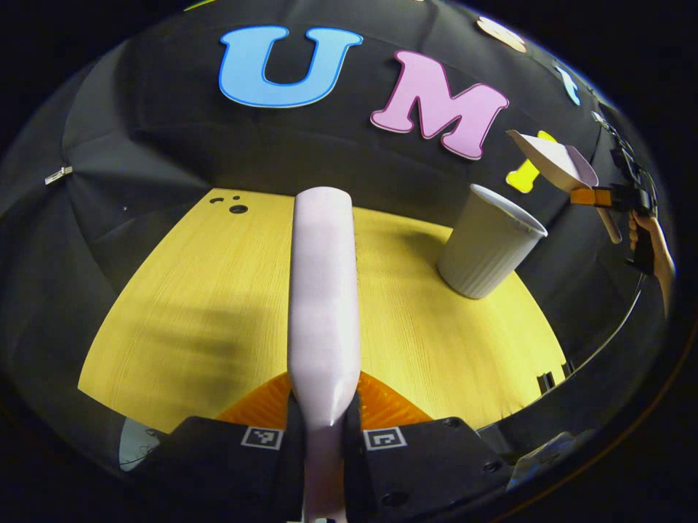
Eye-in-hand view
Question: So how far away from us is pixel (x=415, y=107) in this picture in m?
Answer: 0.407 meters.

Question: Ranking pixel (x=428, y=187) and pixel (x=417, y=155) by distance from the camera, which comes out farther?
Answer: Pixel (x=428, y=187).

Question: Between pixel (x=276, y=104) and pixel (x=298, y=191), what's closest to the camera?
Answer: Pixel (x=276, y=104).

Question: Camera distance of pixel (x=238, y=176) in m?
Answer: 0.584 meters.

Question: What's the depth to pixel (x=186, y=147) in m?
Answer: 0.461 meters.

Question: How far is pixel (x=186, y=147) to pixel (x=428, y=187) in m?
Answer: 0.702 meters.

